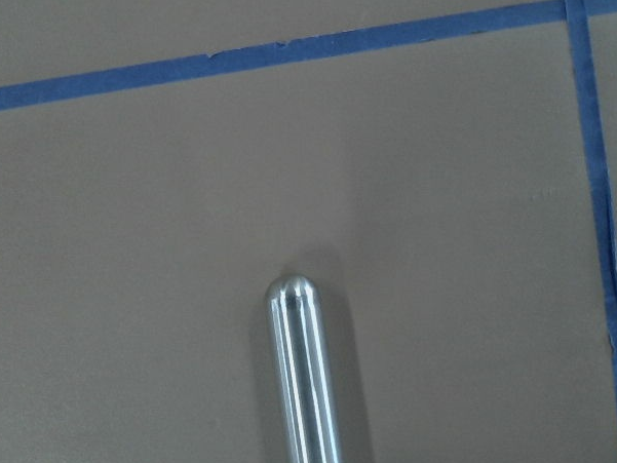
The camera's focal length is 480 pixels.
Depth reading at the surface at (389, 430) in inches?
about 8.8 in
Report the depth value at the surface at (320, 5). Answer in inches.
about 8.3 in
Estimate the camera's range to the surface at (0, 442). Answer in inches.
about 8.6 in
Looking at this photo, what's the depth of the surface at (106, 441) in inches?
about 8.6 in
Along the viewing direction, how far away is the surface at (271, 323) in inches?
about 8.4 in
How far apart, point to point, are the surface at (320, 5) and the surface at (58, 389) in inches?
about 8.2 in
